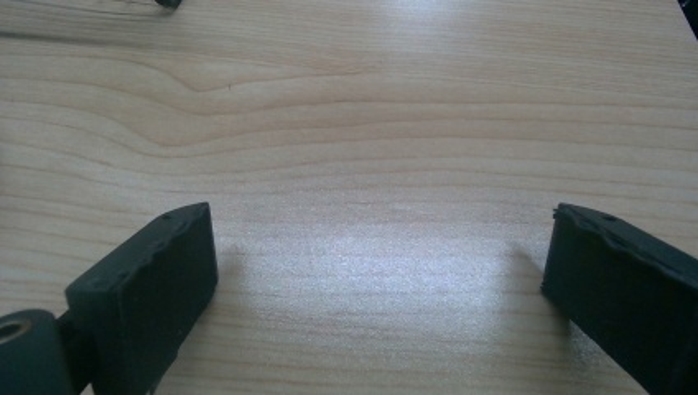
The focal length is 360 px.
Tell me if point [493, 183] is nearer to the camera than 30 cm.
yes

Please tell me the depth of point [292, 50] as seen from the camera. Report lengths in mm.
142 mm.

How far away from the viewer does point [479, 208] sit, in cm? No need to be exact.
Its depth is about 11 cm.

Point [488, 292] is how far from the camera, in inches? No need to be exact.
Estimated at 4 in.

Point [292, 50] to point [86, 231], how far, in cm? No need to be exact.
Somewhere around 10 cm.

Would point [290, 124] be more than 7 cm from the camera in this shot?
yes

